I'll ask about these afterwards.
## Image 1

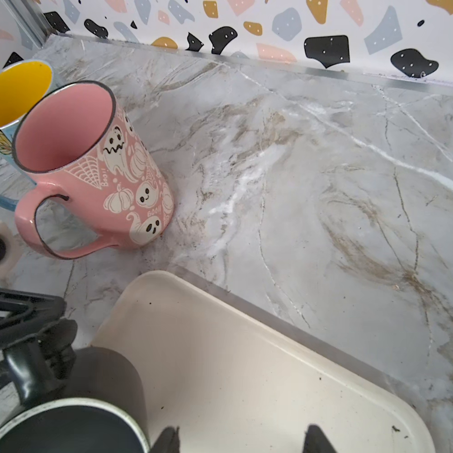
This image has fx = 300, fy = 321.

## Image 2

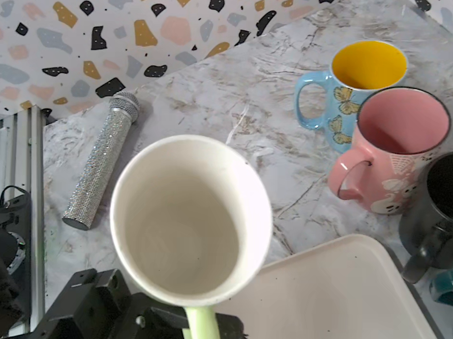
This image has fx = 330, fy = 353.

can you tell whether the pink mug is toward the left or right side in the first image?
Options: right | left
left
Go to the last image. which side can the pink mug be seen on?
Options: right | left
right
